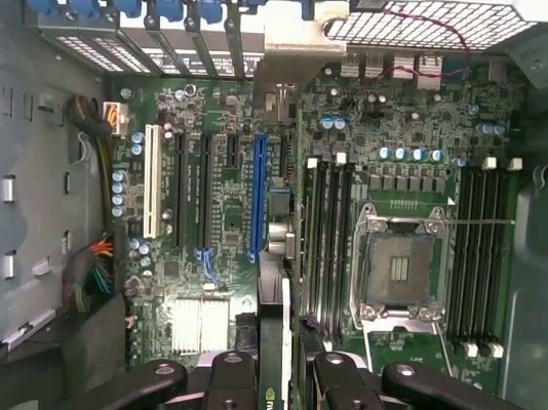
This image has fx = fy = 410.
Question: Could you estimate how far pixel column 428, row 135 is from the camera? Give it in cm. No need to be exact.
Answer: 32 centimetres.

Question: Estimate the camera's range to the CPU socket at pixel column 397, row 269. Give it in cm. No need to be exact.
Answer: 33 centimetres.

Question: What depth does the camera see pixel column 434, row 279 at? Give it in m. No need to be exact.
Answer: 0.33 metres.

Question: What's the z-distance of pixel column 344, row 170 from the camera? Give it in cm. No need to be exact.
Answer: 31 centimetres.

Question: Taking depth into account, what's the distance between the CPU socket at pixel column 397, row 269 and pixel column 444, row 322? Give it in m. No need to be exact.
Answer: 0.06 metres.

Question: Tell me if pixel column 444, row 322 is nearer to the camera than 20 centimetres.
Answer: No.

